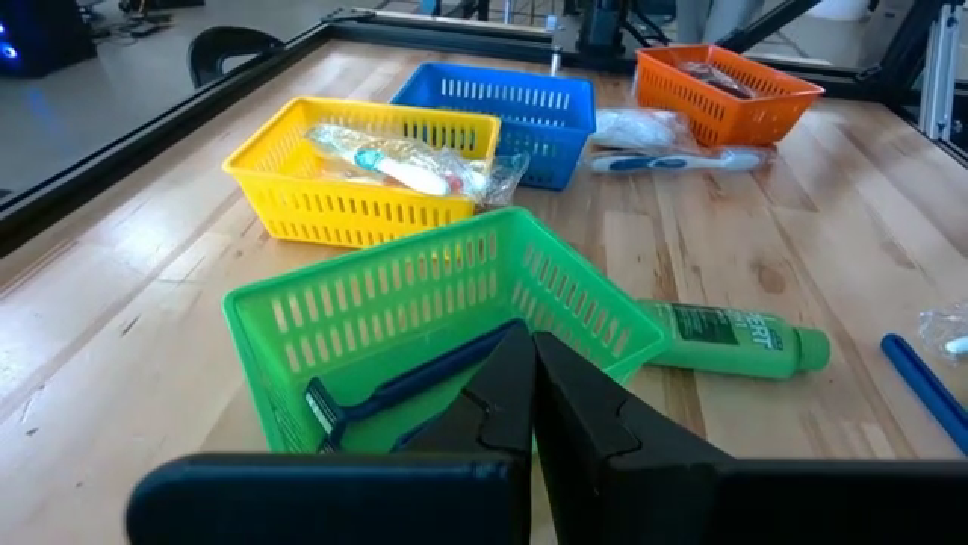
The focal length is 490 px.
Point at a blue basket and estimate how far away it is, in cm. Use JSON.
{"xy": [542, 105], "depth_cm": 44.2}
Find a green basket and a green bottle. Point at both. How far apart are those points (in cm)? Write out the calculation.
Green basket: at (348, 320), depth ≈ 23.5 cm
Green bottle: at (731, 341), depth ≈ 24.7 cm
Gap across the image ≈ 19.0 cm
Depth gap = 24.7 - 23.5 = 1.2 cm
Total distance = √(gap across the image² + depth gap²) = √(19.0² + 1.2²) = 19.0 cm
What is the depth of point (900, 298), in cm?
31.8
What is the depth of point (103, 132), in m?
2.067
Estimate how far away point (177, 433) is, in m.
0.215
